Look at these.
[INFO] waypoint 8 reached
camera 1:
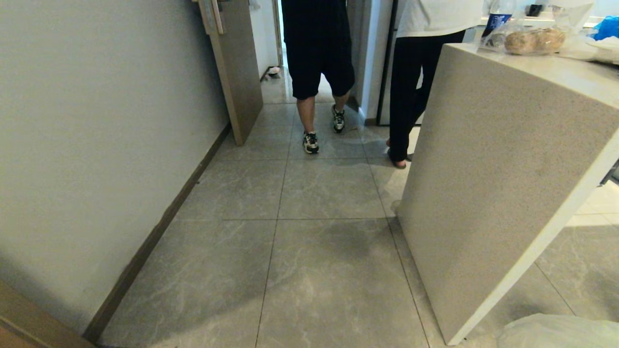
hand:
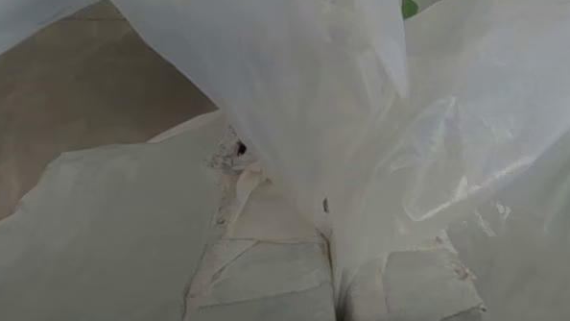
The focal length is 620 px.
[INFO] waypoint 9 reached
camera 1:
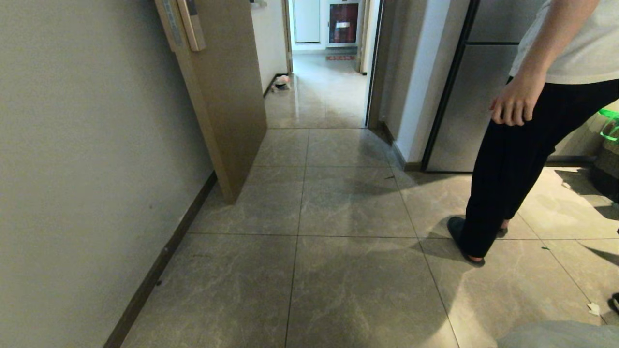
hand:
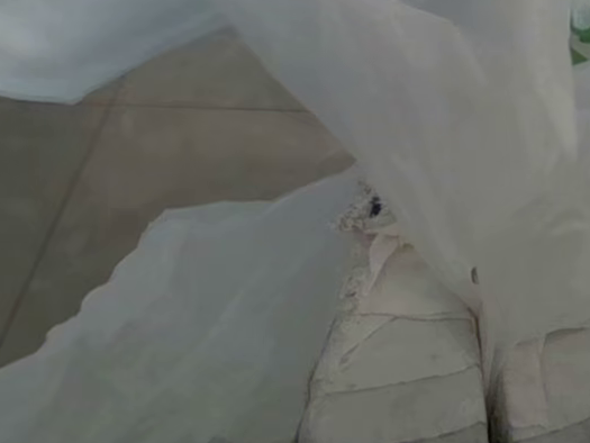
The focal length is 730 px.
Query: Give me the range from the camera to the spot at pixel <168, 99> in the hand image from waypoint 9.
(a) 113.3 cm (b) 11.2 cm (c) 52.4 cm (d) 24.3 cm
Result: (a) 113.3 cm
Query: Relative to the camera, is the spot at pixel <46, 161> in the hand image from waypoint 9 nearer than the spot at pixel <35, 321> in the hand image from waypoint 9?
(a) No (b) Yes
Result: (a) No
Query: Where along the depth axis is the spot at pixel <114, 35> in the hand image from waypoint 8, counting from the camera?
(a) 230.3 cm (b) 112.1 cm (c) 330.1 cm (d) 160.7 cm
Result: (b) 112.1 cm
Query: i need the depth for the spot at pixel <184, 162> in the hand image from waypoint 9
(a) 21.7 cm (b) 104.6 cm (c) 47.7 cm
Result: (b) 104.6 cm
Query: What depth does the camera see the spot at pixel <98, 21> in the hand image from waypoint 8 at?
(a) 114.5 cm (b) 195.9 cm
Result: (a) 114.5 cm
